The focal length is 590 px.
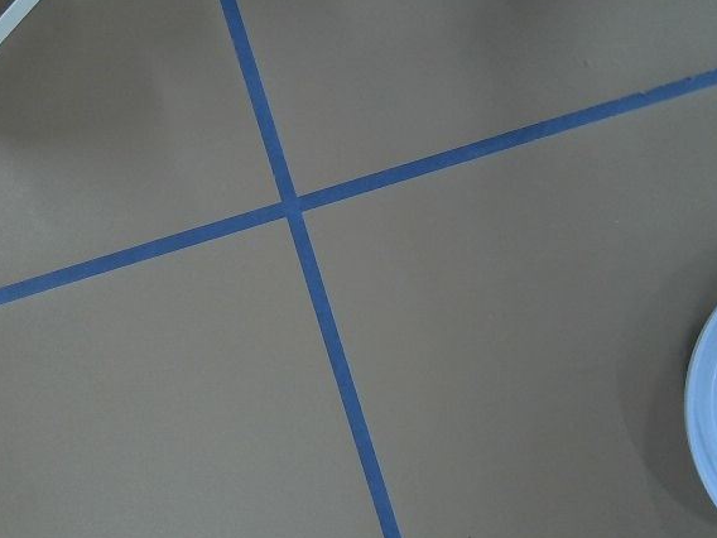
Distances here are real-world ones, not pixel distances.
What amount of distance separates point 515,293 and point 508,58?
148 millimetres

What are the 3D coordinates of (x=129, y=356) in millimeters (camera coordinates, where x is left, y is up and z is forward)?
(141, -54, 361)

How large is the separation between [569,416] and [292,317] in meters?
0.182

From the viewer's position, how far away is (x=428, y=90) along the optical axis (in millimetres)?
370

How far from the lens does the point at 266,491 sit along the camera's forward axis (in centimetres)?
35.9

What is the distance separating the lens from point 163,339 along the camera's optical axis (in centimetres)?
36.2

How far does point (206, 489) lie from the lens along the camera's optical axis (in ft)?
1.177

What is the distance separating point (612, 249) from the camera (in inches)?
14.45

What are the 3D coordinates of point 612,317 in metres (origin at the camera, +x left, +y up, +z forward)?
(-0.158, -0.030, 0.366)

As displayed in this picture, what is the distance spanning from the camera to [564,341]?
1.196ft

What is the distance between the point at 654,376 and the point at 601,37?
0.708ft

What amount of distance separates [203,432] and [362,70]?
246 mm

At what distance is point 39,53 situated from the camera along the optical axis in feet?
1.210

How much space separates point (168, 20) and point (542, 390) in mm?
329

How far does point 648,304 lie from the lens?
1.202 ft

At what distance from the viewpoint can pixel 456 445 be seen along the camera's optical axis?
1.185 ft

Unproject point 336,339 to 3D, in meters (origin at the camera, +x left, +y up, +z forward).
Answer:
(0.014, -0.043, 0.363)

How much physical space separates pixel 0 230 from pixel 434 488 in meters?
0.313
